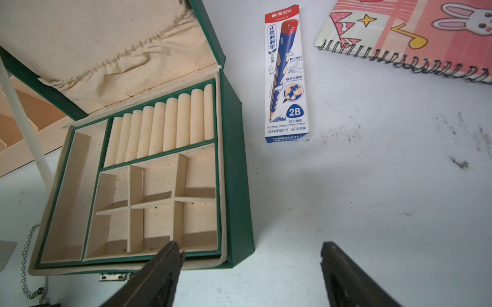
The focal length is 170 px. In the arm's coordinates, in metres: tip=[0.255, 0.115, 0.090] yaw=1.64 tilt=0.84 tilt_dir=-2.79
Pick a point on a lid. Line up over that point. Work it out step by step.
Lid: pixel (103, 50)
Going straight down, the gripper lands at: (274, 235)
Gap right in the image ~ -0.167 m
Gap up in the image ~ 0.178 m
Image right, in the arm's axes = (cos(yaw), sin(yaw)) = (cos(1.64), sin(1.64)) = (-0.069, 0.998)
Image up, in the arm's axes = (-sin(yaw), cos(yaw)) = (-0.998, -0.069)
Move = gap right * image right + gap up * image up = -0.167 * (-0.069, 0.998) + 0.178 * (-0.998, -0.069) = (-0.166, -0.179) m
Target = tip + move = (0.255, 0.115) + (-0.166, -0.179) = (0.089, -0.064) m
Distance to move = sqrt((-0.166)**2 + (-0.179)**2) = 0.244 m
Lined up before the move (within 0.02 m)? 0.244 >= 0.02, so no
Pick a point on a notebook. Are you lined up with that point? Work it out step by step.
Notebook: pixel (429, 36)
Going straight down, the gripper lands at: (274, 235)
Gap right in the image ~ 0.170 m
Gap up in the image ~ 0.184 m
Image right, in the arm's axes = (cos(yaw), sin(yaw)) = (cos(1.64), sin(1.64)) = (-0.069, 0.998)
Image up, in the arm's axes = (-sin(yaw), cos(yaw)) = (-0.998, -0.069)
Move = gap right * image right + gap up * image up = 0.170 * (-0.069, 0.998) + 0.184 * (-0.998, -0.069) = (-0.195, 0.157) m
Target = tip + move = (0.255, 0.115) + (-0.195, 0.157) = (0.060, 0.272) m
Distance to move = sqrt((-0.195)**2 + 0.157**2) = 0.250 m
Lined up (within 0.02 m)? 0.250 >= 0.02, so no
